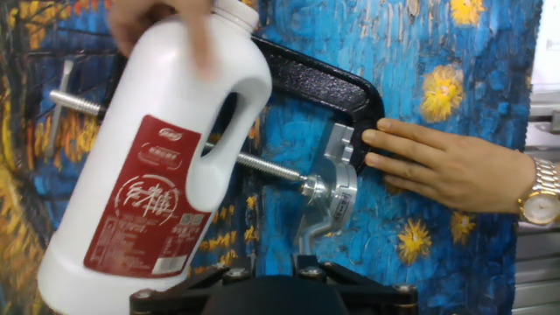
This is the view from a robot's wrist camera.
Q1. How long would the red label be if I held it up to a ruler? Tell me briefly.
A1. Roughly 13cm.

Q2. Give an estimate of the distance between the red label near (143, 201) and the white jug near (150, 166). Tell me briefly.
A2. Around 3cm, point to point.

